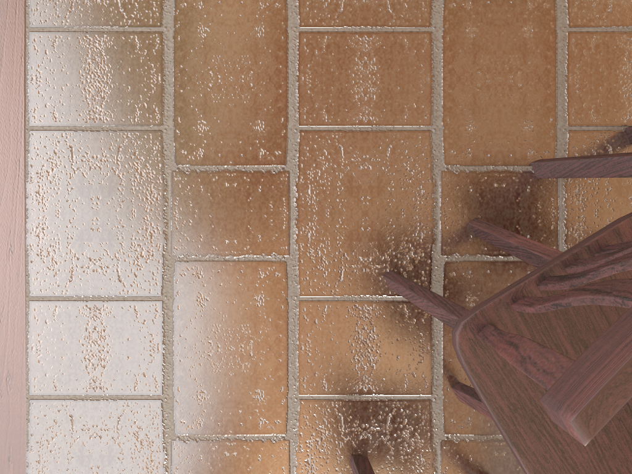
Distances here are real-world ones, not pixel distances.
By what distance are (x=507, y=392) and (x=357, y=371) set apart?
2.91 ft

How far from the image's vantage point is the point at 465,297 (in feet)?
5.46

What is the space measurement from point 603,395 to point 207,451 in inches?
59.8

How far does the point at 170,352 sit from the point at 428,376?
0.79 meters

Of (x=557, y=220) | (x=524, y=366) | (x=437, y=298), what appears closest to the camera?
(x=524, y=366)

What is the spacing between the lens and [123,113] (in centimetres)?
167

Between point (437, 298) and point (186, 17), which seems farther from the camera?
point (186, 17)

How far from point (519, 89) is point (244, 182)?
2.90 feet

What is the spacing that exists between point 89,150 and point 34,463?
3.17ft

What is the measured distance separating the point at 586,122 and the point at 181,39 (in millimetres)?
1256

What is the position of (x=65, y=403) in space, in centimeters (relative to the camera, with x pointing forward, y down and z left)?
(167, 51, 76)

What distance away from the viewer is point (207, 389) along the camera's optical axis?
167 cm

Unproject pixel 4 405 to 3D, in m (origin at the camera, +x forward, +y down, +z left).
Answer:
(1.67, 0.51, 0.95)

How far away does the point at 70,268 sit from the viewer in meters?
1.67

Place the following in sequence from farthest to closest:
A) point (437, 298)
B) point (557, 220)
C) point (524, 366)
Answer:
1. point (557, 220)
2. point (437, 298)
3. point (524, 366)

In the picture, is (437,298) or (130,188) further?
(130,188)

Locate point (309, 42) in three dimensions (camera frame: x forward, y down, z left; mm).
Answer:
(1666, -593, 20)

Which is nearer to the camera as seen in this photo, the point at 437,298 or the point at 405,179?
the point at 437,298

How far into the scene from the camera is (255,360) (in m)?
1.67

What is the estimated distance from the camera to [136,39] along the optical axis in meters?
1.67

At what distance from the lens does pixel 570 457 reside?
0.81 meters

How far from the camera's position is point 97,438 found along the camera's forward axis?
1.67 meters

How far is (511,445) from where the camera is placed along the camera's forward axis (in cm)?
81
